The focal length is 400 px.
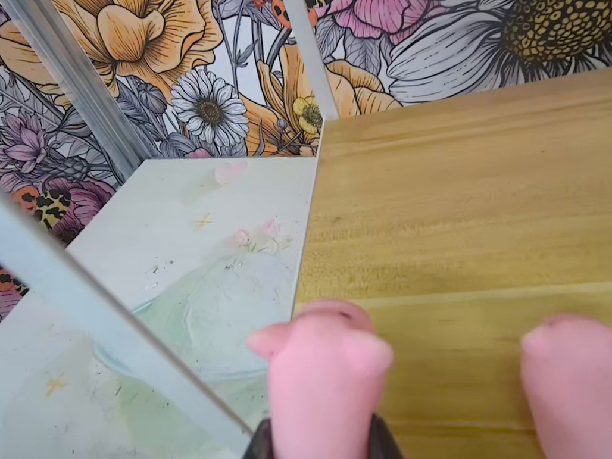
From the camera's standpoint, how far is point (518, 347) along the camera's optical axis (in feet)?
0.45

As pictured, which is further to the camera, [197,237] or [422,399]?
[197,237]

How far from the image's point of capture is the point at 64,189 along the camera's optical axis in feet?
2.03

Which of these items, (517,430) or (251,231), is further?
(251,231)

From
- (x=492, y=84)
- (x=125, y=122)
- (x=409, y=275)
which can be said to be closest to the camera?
(x=409, y=275)

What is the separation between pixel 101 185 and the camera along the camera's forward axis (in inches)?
26.50

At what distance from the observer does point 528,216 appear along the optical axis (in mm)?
170

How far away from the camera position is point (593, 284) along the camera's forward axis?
14.2 centimetres

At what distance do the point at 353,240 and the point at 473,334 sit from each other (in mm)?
68

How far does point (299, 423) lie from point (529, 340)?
7.0 cm

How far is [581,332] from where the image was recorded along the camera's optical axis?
0.11 metres

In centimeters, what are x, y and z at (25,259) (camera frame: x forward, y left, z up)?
(6.4, 4.3, -0.4)

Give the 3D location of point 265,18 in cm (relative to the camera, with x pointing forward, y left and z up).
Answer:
(45.7, 4.7, 22.9)

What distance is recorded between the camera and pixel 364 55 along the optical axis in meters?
0.44

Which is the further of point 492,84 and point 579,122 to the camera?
point 492,84

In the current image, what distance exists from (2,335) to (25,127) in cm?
26.2

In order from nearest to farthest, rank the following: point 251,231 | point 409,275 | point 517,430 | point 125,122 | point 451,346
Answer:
point 517,430, point 451,346, point 409,275, point 251,231, point 125,122

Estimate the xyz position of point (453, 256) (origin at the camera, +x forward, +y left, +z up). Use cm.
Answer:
(16.9, -6.3, -1.1)

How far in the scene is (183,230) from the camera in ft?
1.70

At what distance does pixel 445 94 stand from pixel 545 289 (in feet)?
1.12

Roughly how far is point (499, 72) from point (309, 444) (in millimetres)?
422

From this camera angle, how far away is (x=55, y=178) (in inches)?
23.91

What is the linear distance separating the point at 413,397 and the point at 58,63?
0.66 metres
